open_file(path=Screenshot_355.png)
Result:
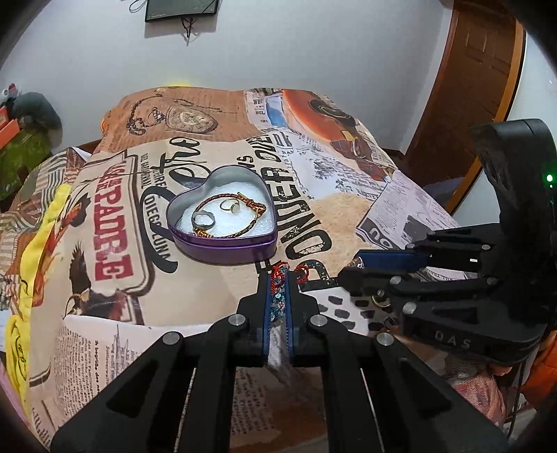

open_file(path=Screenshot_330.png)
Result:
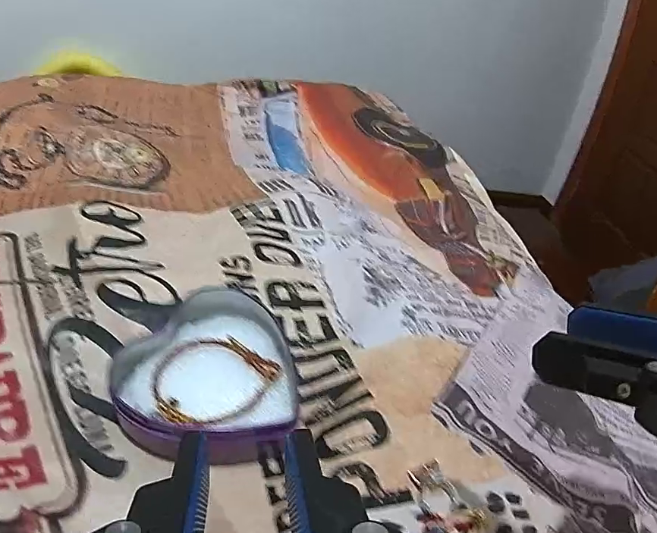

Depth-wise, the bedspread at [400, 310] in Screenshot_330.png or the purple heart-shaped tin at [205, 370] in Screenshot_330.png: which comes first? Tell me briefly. That's the purple heart-shaped tin.
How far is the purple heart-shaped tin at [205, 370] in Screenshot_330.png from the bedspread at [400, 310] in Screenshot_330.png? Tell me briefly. Approximately 5.7 inches.
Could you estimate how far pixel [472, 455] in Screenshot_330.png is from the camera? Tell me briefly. Estimated at 9.2 inches.
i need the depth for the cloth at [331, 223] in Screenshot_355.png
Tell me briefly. 7.9 inches or so.
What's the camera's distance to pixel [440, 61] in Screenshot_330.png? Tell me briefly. 61.7 inches from the camera.
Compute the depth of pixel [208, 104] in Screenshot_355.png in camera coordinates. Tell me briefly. The camera is 20.8 inches from pixel [208, 104] in Screenshot_355.png.
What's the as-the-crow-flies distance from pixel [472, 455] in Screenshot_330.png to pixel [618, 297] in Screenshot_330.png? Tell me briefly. Just about 62.0 inches.
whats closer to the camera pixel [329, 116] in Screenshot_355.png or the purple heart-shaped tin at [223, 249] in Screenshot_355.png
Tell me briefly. The purple heart-shaped tin at [223, 249] in Screenshot_355.png, by the look of it.
